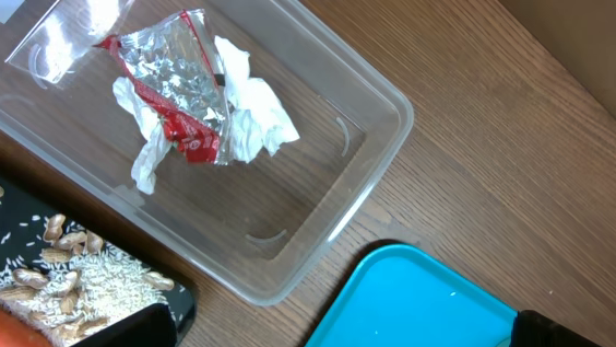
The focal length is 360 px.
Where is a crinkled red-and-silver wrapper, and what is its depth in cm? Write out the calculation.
Pixel: (166, 56)
Edges: (150, 26), (197, 161)
Size in pixels = sqrt((197 - 150)^2 + (161 - 26)^2) = 143 px
Real size ≈ 10.7 cm
Depth = focal length * real size / size in pixels = 360 * 10.7 / 143 = 26.9 cm
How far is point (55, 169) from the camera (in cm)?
31.5
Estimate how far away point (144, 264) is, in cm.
32.0
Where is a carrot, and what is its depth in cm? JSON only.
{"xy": [21, 345], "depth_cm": 28.5}
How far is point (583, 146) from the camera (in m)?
0.400
